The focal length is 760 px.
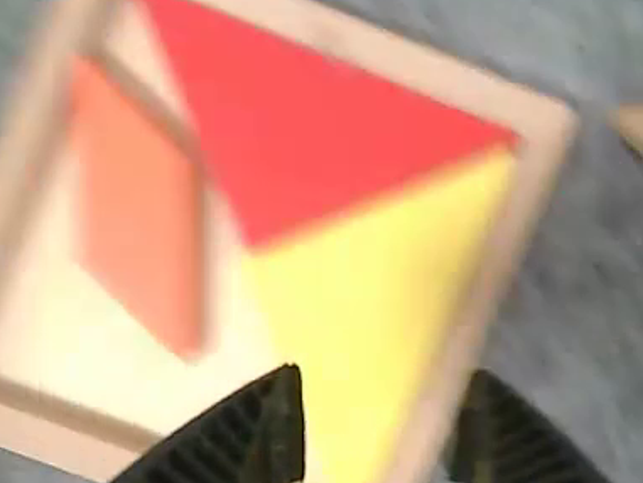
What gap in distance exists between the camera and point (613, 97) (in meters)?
0.185

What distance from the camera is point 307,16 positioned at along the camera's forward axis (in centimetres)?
18.1

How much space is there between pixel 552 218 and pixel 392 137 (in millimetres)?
45

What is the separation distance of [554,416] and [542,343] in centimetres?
1.8

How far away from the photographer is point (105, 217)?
0.607 ft

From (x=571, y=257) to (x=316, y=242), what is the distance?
0.208 feet

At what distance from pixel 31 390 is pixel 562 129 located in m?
0.142

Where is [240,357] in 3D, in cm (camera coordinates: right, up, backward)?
(-2.0, -2.8, -18.6)

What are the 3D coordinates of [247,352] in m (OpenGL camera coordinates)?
(-0.018, -0.027, -0.186)

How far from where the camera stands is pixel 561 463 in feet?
0.330

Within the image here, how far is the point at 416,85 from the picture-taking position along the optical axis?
180 millimetres

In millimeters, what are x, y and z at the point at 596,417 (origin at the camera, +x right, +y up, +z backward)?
(69, -44, -185)

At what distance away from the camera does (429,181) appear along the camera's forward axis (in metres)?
0.180

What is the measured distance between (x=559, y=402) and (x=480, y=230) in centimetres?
4.9

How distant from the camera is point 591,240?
18.5 cm

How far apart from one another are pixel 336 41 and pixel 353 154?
0.026 m

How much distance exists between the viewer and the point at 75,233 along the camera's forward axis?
18.8cm

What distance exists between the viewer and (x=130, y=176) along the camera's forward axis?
0.184m
